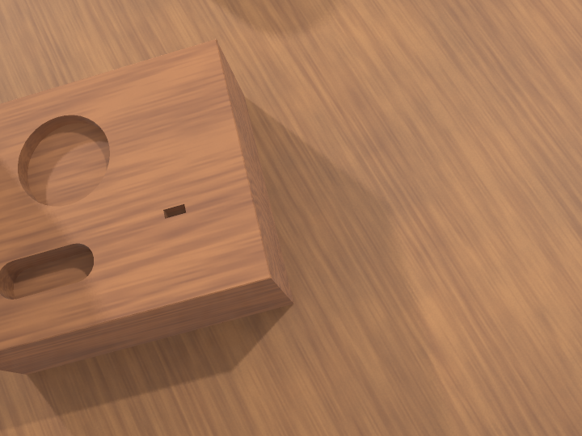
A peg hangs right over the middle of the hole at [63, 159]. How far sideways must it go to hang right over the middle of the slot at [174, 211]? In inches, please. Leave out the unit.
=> 2.7
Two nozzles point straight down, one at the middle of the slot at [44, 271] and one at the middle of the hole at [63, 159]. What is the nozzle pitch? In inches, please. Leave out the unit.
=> 2.3
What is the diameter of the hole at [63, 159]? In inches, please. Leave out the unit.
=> 2.0
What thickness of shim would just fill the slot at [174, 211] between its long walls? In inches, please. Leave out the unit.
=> 0.2
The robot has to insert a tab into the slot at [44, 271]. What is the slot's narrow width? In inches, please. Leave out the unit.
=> 0.8
